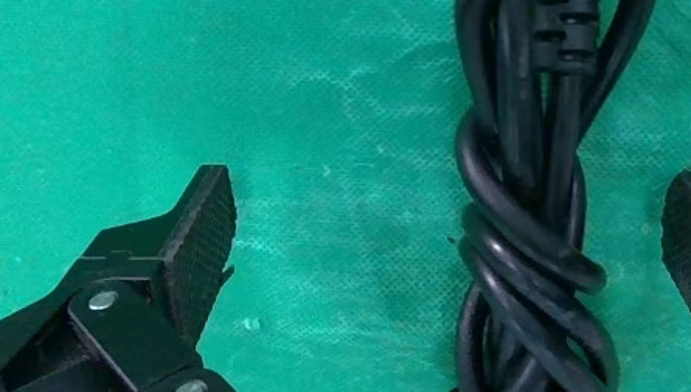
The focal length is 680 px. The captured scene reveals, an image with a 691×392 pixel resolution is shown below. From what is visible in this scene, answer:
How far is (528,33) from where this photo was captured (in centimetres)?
12.5

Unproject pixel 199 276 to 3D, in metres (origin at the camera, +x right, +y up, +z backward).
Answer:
(-0.028, -0.016, -0.138)

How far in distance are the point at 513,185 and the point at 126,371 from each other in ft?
0.27

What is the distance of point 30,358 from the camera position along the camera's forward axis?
106 millimetres

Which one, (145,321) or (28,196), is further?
(28,196)

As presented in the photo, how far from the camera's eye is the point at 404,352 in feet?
0.59

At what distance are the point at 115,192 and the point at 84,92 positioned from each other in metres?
0.03

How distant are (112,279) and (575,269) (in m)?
0.09

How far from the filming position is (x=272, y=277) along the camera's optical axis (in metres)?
0.18

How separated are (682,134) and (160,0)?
129 mm

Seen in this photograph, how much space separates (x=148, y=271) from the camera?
12.0 centimetres

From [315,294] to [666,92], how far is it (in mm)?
101

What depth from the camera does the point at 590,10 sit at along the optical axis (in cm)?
12.0

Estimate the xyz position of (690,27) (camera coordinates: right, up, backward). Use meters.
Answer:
(0.076, 0.037, -0.141)

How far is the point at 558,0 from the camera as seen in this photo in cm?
12.1

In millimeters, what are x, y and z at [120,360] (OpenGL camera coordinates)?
(-31, -23, -98)

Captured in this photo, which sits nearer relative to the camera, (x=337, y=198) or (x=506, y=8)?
(x=506, y=8)

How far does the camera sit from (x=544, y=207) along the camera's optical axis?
0.451 ft

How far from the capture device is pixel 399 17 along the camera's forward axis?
0.15m

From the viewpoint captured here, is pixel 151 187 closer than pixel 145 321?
No
